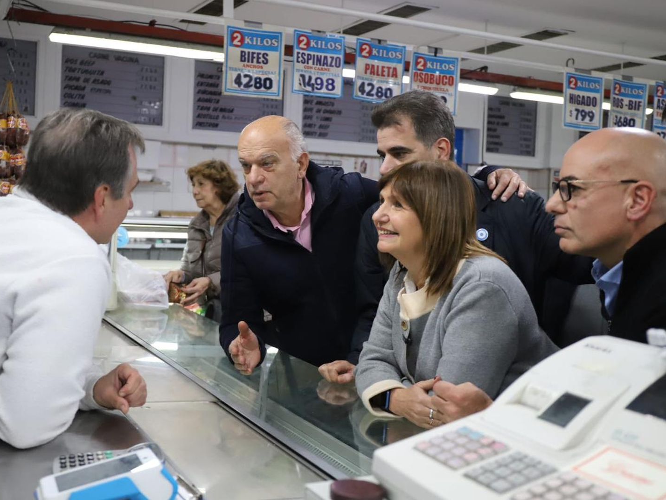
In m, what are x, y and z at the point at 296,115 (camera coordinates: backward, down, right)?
(-10.22, -1.95, -0.52)

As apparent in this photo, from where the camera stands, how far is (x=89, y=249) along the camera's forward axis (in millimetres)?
1550

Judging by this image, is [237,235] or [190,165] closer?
[237,235]

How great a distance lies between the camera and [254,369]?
7.77 feet

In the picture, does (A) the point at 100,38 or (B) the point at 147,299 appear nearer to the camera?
(B) the point at 147,299

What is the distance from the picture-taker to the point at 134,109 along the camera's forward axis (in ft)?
30.0

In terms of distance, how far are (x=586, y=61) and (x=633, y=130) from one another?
31.9ft

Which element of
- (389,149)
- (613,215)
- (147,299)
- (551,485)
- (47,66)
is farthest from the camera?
(47,66)

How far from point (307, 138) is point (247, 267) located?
752 centimetres

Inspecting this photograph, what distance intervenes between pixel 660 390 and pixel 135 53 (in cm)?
906

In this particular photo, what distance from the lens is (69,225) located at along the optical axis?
1.59 m

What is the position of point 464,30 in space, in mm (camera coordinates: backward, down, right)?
(-6979, -2171, 1298)

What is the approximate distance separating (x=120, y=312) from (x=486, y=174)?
202 cm

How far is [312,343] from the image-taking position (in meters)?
3.12

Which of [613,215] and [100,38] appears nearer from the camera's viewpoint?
[613,215]

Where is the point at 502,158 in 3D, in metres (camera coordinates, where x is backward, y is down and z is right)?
(-12.15, -1.56, 2.91)

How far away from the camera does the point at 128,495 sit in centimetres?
112

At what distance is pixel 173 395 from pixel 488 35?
630 cm

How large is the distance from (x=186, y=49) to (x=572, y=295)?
5827 mm

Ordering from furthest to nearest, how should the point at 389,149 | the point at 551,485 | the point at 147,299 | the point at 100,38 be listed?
the point at 100,38 → the point at 147,299 → the point at 389,149 → the point at 551,485

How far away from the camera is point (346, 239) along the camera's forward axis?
310cm

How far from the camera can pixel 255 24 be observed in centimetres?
702

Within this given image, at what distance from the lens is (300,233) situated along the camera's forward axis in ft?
10.2
